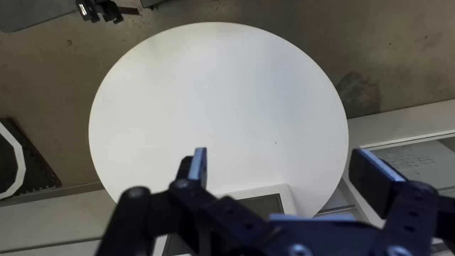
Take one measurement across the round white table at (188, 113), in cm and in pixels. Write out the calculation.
Actual size ≈ 86.1 cm
Edges: (92, 106), (347, 125)
Apparent size = √((347 − 92)² + (125 − 106)²) = 256 px
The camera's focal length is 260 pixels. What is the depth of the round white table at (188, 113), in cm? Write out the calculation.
Distance from the camera = focal length × actual size / apparent size = 260 × 86.1 / 256 = 87.4 cm
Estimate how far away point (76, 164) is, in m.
1.848
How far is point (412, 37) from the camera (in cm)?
138.6
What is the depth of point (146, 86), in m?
0.840
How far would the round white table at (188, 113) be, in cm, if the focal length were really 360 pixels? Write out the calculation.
Distance from the camera = focal length × actual size / apparent size = 360 × 86.1 / 256 = 121.1 cm
